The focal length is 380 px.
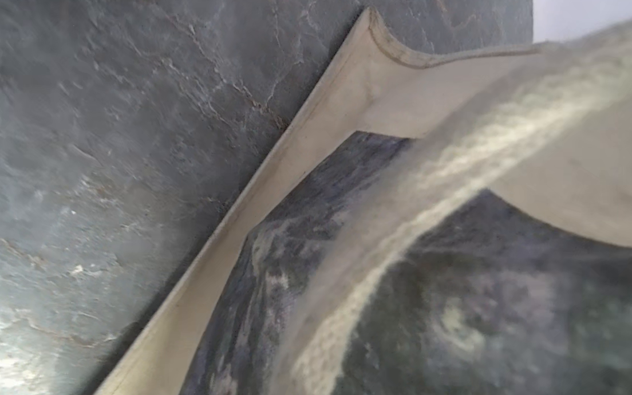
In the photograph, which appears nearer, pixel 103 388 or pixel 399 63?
pixel 103 388

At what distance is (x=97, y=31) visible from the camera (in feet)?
0.530

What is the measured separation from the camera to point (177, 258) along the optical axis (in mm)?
217

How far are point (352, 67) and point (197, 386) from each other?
0.714 ft

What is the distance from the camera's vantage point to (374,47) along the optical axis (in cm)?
29.4

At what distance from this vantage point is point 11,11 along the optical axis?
0.453ft

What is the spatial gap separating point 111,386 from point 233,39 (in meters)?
0.190

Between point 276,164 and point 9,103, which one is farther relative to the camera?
point 276,164

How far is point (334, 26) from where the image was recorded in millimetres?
269

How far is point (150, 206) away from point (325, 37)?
15.4 centimetres

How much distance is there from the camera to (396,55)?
0.293 meters

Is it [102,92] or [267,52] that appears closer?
[102,92]

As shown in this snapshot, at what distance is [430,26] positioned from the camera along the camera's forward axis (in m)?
0.360

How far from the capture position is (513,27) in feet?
1.638

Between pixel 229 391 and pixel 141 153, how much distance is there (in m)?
0.115

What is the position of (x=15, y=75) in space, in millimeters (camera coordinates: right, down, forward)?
(-117, -44, 143)

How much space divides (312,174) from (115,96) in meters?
0.119

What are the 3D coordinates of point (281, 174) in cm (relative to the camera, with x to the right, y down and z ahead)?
(-2.3, -1.3, 25.0)

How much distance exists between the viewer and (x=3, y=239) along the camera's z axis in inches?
5.90

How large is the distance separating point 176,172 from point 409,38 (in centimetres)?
22.9

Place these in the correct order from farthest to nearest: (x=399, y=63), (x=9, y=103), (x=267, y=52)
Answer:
(x=399, y=63) > (x=267, y=52) > (x=9, y=103)

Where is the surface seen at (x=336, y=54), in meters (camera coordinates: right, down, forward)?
(0.012, -0.088, 0.270)

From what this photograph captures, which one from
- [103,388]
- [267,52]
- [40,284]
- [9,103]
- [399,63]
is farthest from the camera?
[399,63]
